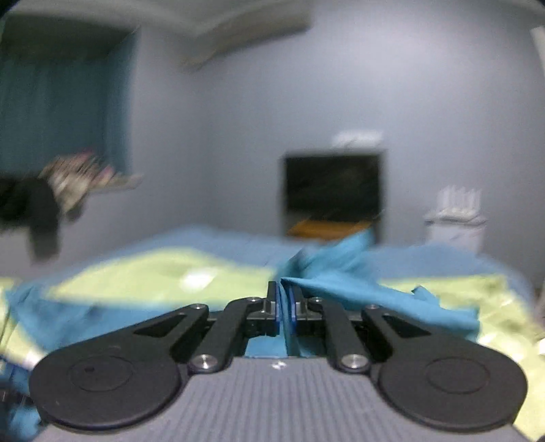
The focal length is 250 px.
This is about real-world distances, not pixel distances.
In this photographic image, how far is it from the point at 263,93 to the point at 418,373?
7.975ft

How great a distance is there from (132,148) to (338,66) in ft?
6.32

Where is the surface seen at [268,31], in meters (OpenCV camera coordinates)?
(-0.082, -1.857, 1.876)

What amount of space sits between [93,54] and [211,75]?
1328mm

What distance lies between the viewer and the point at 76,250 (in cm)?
151.3

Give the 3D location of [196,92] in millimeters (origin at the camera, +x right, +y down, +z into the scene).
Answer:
(-921, -1533, 2486)

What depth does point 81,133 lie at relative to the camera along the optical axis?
1550mm

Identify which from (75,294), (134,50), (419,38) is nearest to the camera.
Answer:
(75,294)

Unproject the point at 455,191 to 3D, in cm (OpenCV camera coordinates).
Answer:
(129.8, -26.7, 151.9)

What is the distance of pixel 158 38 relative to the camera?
76.14 inches

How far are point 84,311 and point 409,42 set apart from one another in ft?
8.18

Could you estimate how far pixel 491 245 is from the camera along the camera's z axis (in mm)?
1420

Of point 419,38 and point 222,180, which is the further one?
point 222,180

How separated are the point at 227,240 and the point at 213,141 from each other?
1662mm

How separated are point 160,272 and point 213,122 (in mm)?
2056

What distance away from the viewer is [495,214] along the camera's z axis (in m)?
1.37

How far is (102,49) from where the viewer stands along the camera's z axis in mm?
1552

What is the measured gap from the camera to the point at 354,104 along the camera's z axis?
1778 mm

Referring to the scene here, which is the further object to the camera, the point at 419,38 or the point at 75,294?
the point at 419,38

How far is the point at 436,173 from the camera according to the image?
5.173 ft

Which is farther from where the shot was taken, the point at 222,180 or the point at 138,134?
the point at 222,180

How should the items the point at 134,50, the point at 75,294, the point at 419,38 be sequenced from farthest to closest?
the point at 134,50, the point at 419,38, the point at 75,294

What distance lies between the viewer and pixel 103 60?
5.245ft
